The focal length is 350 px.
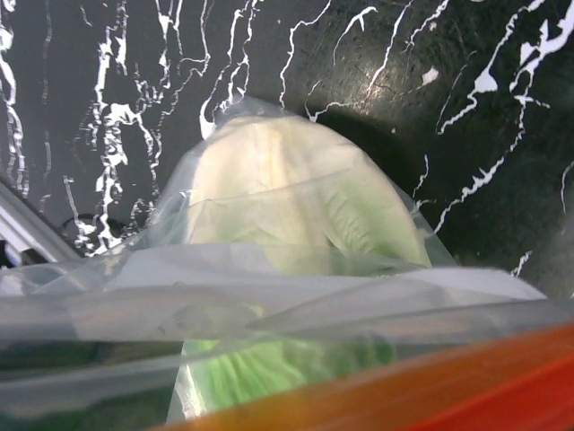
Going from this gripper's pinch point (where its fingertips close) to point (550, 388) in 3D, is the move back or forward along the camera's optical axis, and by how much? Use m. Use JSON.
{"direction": "back", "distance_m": 0.094}

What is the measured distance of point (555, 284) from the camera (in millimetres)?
144

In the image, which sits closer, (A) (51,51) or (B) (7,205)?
(A) (51,51)

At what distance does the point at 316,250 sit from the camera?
5.80 inches

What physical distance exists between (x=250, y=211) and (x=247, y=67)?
81 millimetres

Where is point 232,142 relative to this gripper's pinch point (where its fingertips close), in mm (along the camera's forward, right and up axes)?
(12, -25, 55)

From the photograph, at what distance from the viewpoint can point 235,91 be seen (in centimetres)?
19.0

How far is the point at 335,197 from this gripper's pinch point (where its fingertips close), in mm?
36

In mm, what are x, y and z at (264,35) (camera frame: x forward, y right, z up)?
(172, -13, 91)

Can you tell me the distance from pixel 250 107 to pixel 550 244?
0.153m

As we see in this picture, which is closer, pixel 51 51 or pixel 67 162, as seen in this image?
pixel 51 51

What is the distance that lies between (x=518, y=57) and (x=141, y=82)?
204mm

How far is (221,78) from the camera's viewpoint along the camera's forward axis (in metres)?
0.192

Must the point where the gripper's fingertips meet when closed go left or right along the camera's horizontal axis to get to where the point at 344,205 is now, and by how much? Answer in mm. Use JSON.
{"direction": "right", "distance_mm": 25}

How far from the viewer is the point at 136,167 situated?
24.9 centimetres

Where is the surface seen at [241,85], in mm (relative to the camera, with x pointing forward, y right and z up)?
(187, -26, 71)

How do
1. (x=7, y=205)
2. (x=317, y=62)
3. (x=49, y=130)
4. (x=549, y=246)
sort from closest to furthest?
1. (x=549, y=246)
2. (x=317, y=62)
3. (x=49, y=130)
4. (x=7, y=205)

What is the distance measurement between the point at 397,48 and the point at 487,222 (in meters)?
0.083

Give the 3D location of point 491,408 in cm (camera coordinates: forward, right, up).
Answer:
(6.9, 4.0, -3.8)

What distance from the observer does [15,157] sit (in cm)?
32.8

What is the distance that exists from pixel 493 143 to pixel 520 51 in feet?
0.110

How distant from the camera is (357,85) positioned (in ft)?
0.520

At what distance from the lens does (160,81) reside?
0.213 metres

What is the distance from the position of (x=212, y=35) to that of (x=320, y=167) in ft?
0.326

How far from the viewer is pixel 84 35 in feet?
0.764

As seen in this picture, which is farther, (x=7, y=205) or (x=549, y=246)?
(x=7, y=205)

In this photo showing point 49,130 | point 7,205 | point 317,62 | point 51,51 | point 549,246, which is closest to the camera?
point 549,246
